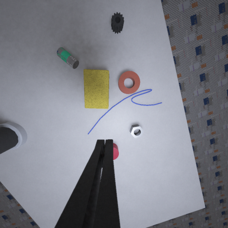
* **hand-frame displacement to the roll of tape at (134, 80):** 7.3 centimetres right, 9.0 centimetres up, 17.4 centimetres forward
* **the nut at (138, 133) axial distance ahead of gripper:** 16.7 centimetres
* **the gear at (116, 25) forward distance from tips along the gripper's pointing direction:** 18.1 centimetres
